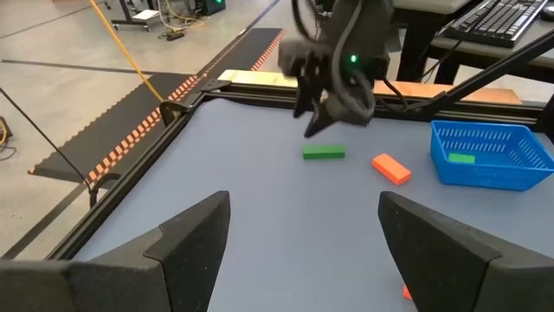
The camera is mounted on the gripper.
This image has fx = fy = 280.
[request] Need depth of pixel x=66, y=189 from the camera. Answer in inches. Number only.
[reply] 69.0
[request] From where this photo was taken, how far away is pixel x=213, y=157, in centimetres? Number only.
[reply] 53.6
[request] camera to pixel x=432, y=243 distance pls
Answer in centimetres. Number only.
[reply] 7.5
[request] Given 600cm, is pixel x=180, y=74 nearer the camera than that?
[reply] Yes.
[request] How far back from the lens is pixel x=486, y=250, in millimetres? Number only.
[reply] 62
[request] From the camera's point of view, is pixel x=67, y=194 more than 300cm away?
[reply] No.
